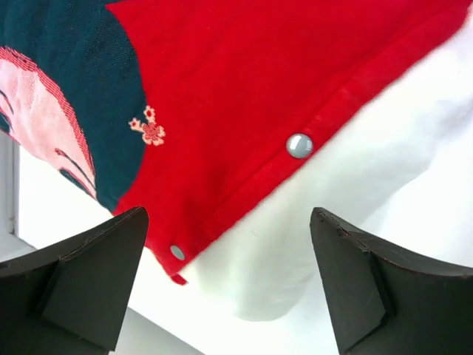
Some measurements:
From the fingertips, how far forward (along the gripper axis) is the red cloth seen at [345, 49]?
1) 15.7 cm
2) 6.5 cm
3) 10.1 cm
2
Tell me the sideways distance I'd have to cover to line up with the red cloth.
1) left 6.1 cm
2) right 6.1 cm
2
